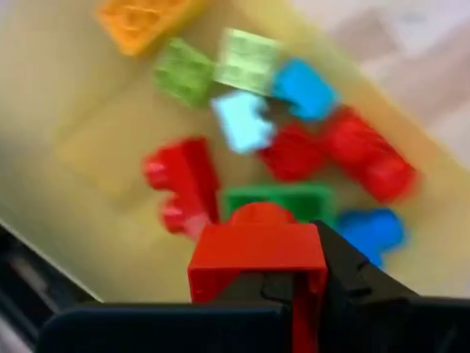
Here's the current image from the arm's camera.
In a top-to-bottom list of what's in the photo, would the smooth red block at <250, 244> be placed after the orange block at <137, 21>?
yes
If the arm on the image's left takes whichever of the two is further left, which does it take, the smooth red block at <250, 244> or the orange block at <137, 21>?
the orange block
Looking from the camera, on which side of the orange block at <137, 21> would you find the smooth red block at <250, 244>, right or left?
right
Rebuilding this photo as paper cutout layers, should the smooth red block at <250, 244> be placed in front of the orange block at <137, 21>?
yes
